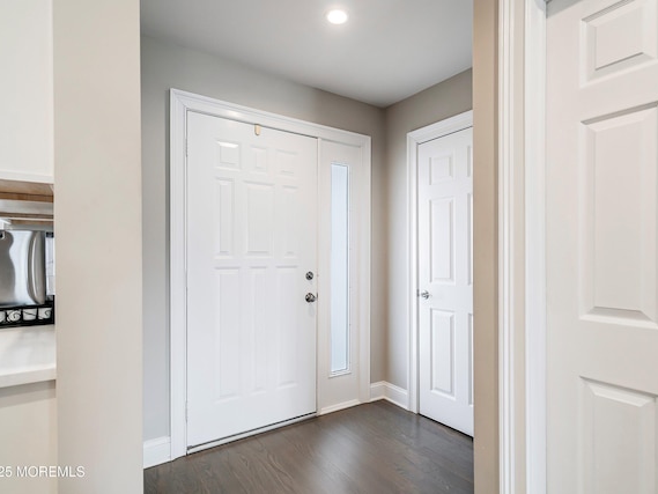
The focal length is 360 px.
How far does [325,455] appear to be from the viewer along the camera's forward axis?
2.21 meters

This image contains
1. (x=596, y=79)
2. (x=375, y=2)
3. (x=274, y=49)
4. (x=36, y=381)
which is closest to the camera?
(x=36, y=381)

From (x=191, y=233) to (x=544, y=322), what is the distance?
1949mm

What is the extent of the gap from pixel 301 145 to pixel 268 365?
1618 mm

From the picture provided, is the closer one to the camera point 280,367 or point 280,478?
point 280,478

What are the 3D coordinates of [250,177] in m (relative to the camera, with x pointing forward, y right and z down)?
(2.49, -0.54, -0.48)

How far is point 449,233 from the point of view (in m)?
2.62

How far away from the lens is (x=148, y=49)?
7.05ft

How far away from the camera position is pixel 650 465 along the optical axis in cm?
95

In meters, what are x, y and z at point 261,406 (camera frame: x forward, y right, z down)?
(2.52, -0.46, 1.11)

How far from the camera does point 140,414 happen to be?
987mm

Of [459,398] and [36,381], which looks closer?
[36,381]

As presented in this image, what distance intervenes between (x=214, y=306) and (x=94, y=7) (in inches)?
68.3

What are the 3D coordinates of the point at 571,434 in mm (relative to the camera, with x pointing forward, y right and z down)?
(1115, 770, 593)

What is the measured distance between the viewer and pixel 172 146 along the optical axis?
2.21 meters

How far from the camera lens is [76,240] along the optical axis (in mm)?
934

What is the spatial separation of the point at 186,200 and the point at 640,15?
2196mm

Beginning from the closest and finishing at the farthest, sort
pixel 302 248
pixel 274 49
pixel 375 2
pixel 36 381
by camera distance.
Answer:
pixel 36 381, pixel 375 2, pixel 274 49, pixel 302 248

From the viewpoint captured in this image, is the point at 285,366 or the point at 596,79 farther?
the point at 285,366

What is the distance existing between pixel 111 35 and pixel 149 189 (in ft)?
4.30

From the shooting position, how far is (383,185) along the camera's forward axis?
124 inches

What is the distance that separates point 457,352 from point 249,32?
2.47 meters

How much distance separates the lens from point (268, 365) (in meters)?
2.55
